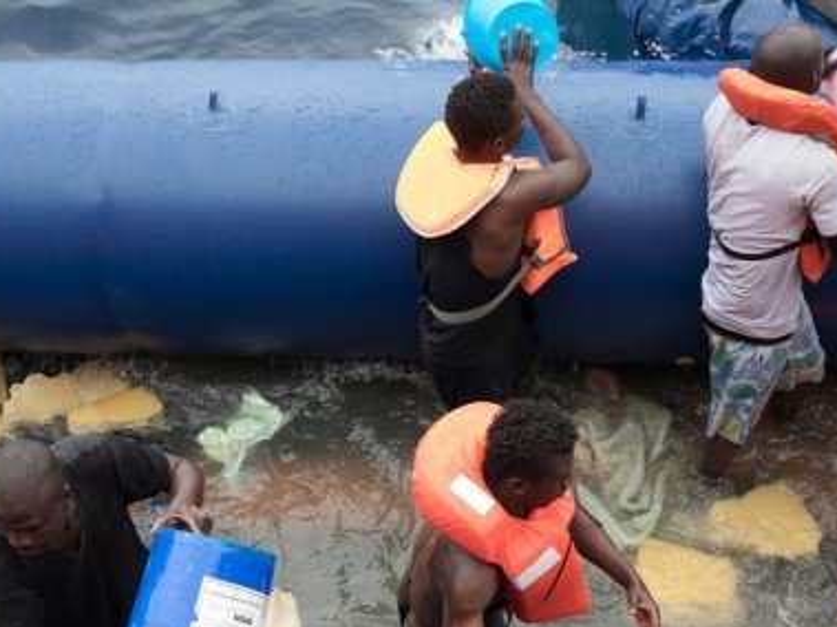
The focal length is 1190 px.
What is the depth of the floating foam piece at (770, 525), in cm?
361.5
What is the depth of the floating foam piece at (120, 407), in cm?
400.4
